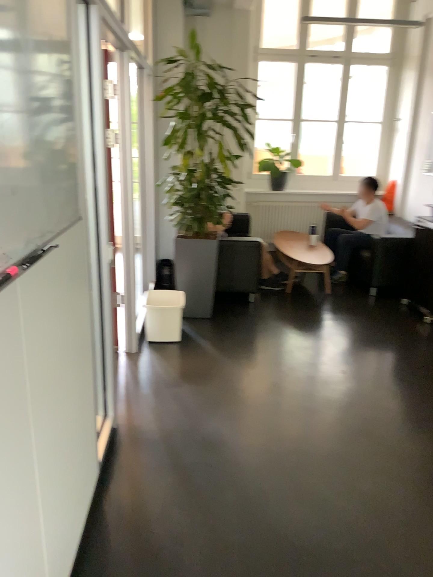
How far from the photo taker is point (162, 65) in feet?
12.5

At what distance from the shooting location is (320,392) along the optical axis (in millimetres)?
3152

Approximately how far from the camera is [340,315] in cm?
456

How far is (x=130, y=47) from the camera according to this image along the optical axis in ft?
9.97

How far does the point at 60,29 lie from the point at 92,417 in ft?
4.92

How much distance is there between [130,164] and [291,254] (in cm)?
211

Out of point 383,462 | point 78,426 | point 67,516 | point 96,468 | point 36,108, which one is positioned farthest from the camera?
point 383,462

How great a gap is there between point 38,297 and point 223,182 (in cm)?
290

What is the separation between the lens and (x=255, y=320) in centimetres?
436

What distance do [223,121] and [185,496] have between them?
2.79m

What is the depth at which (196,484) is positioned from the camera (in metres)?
2.29

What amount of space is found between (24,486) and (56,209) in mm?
757

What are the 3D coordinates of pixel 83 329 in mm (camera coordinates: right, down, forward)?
(-515, 183, 1873)

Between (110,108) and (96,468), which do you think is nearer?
(96,468)

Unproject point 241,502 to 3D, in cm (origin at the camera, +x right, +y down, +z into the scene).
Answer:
(12, 100, 218)

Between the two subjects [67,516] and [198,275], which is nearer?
[67,516]

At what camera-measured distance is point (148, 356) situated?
11.9 ft

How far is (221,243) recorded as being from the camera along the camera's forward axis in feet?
15.1

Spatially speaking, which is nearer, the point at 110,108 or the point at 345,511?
the point at 345,511

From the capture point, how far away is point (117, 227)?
3.22 metres

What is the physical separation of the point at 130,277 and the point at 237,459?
160cm

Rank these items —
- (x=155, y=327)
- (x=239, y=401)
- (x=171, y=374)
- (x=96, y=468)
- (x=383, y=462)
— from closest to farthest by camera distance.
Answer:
(x=96, y=468) < (x=383, y=462) < (x=239, y=401) < (x=171, y=374) < (x=155, y=327)

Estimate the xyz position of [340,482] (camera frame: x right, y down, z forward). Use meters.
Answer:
(0.61, 0.97, 2.33)
